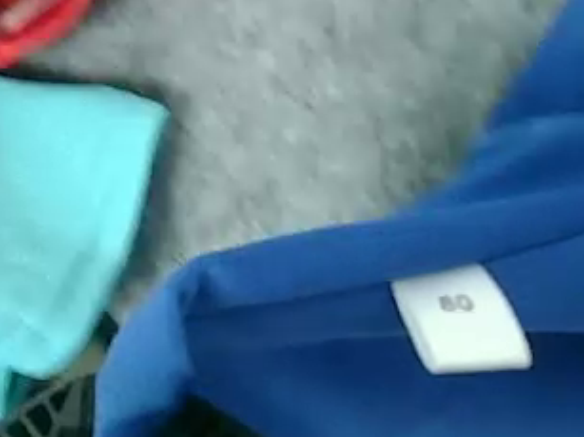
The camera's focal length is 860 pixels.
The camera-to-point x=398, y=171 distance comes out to twenty-six centimetres.
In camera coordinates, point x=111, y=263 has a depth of twenty-five centimetres.
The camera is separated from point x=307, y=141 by twenty-seven centimetres.
